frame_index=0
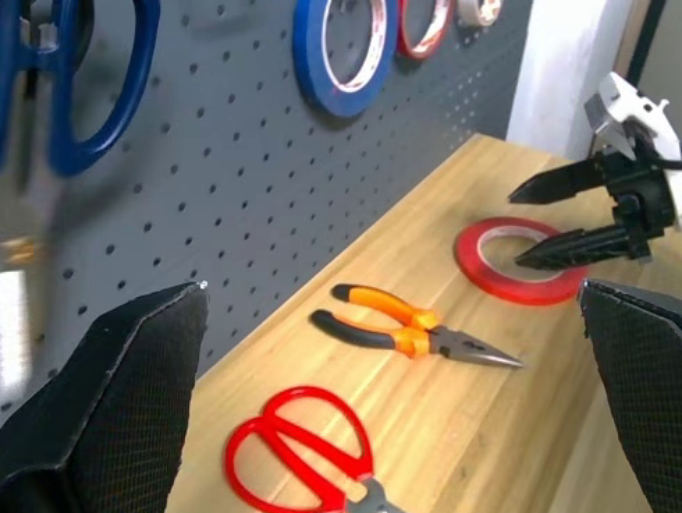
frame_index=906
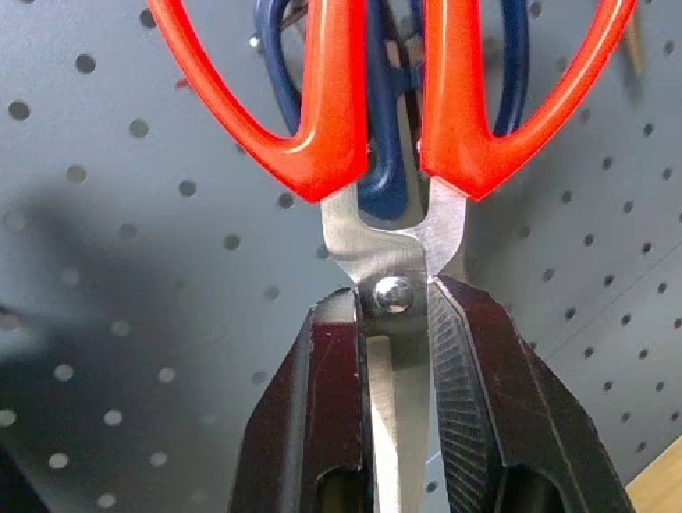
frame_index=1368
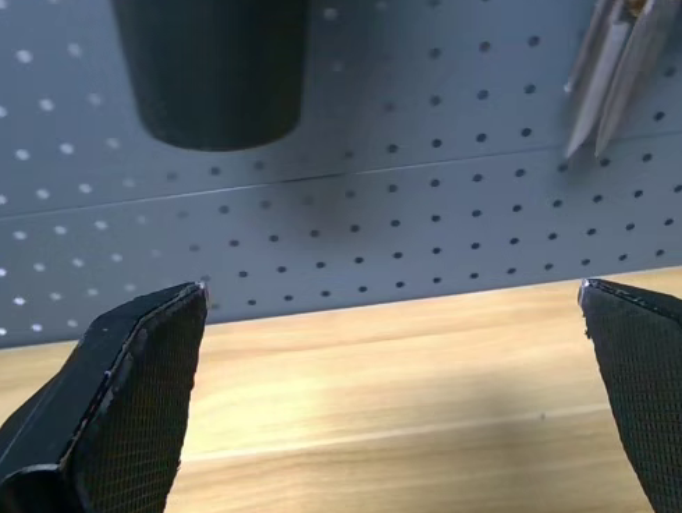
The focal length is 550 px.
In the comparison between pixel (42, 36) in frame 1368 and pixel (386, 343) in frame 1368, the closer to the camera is pixel (42, 36) in frame 1368.
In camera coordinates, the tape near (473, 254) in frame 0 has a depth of 18.9 inches.
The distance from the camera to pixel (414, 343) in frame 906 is 4.0 inches.
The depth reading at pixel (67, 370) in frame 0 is 2.7 inches.
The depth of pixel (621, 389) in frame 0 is 3.5 inches.
